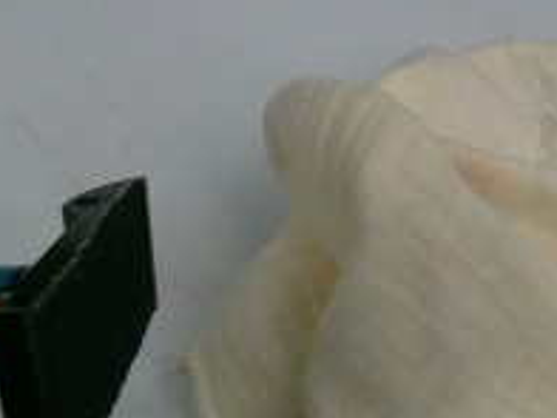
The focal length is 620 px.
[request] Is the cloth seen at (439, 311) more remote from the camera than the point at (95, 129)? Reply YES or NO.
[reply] NO.
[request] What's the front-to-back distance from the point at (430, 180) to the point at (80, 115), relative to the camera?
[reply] 11.6 cm.
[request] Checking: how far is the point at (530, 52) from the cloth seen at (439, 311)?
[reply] 15.8 cm.
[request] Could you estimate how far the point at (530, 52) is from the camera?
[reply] 25.1 cm.
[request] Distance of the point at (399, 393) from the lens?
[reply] 14.1 cm.
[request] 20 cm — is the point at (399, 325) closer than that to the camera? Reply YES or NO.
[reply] YES.
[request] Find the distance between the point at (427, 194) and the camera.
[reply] 13.5 cm.
